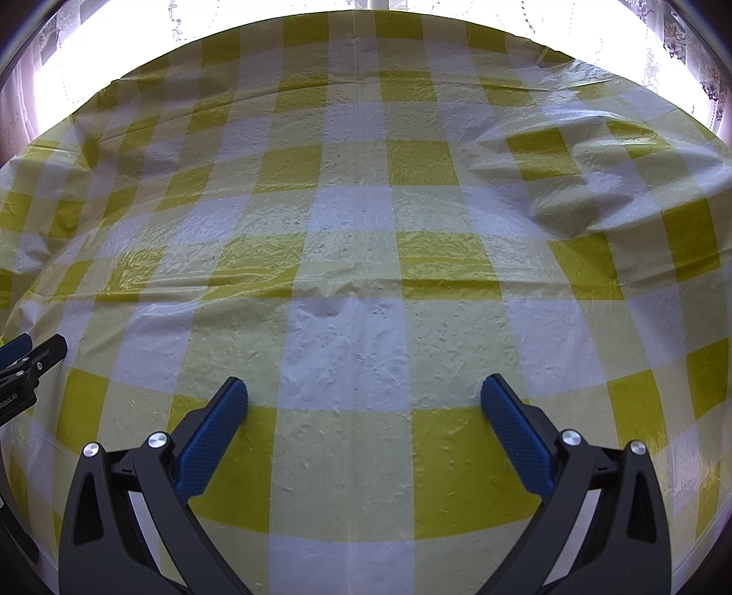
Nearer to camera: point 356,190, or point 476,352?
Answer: point 476,352
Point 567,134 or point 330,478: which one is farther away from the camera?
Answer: point 567,134
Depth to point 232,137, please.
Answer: 23.4 cm
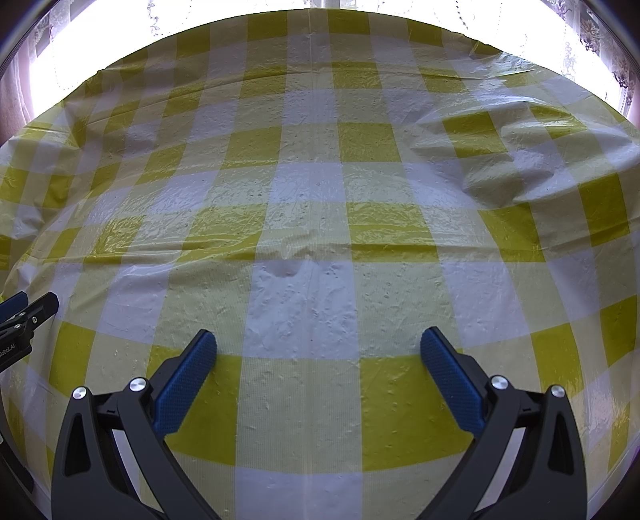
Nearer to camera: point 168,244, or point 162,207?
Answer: point 168,244
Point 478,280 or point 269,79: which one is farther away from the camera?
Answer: point 269,79
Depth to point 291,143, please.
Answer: 21.8 cm
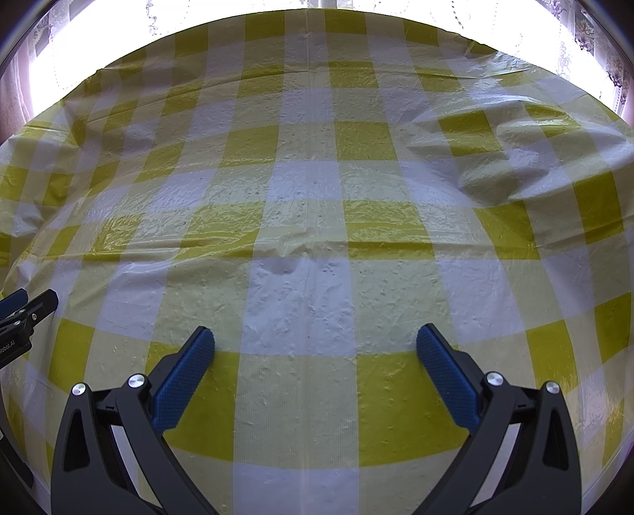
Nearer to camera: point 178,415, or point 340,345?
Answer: point 178,415
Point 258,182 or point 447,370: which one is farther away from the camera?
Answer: point 258,182
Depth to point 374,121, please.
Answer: 21.9 cm
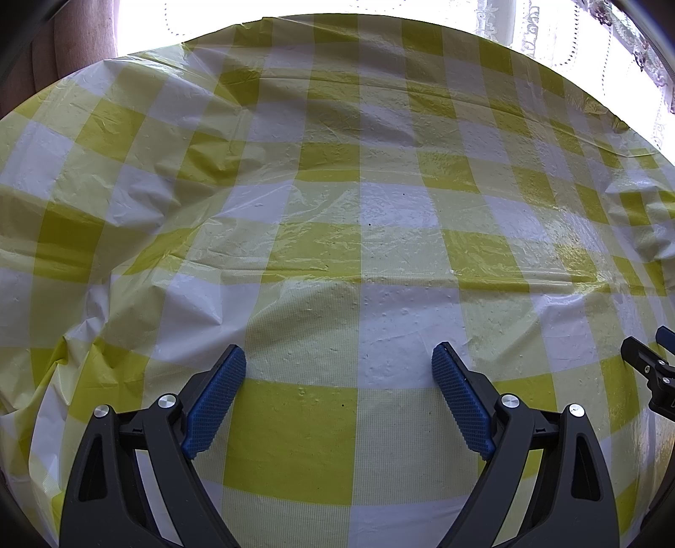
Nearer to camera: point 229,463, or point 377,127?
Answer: point 229,463
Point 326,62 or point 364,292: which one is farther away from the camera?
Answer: point 326,62
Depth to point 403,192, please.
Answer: 20.4 cm
